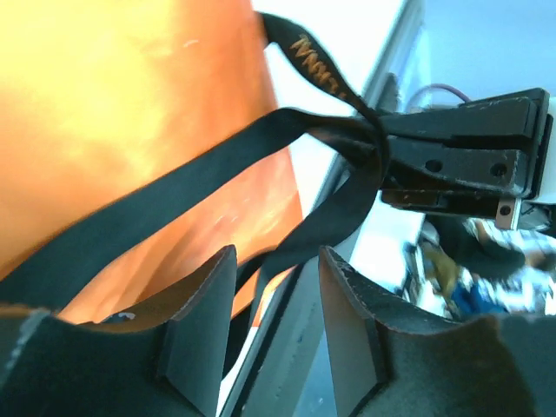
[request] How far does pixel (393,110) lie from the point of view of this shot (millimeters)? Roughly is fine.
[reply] The picture puts pixel (393,110) at a depth of 561 mm.
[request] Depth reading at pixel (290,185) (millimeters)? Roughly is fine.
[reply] The distance from the camera to pixel (290,185) is 280 mm.
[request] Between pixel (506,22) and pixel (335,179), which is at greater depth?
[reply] Measured from the camera, the farther of pixel (506,22) and pixel (335,179) is pixel (506,22).
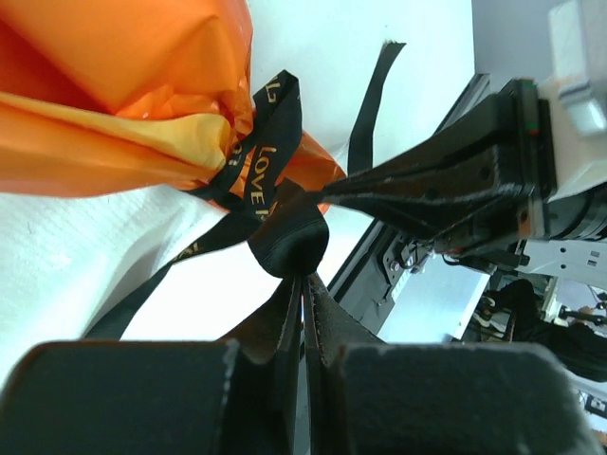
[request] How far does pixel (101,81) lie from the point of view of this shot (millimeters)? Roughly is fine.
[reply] The picture puts pixel (101,81) at a depth of 132 mm.
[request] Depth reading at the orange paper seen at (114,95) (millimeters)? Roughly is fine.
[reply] The distance from the camera to the orange paper seen at (114,95) is 140 mm.
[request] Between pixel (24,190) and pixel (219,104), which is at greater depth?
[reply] Measured from the camera, the farther of pixel (24,190) and pixel (219,104) is pixel (219,104).
